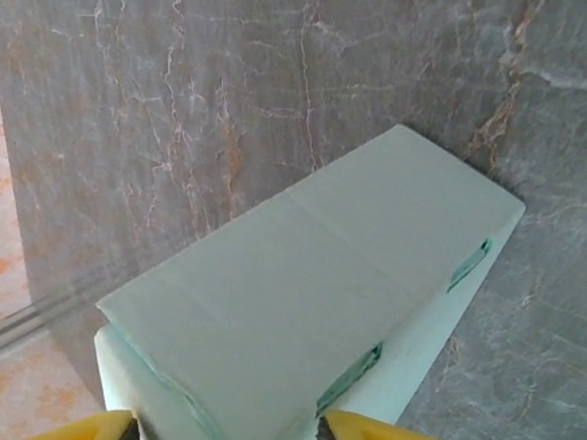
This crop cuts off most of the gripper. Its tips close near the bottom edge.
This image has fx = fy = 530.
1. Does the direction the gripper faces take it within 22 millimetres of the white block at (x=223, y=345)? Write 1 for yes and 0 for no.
1
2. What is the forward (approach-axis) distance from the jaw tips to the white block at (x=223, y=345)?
1.2 centimetres
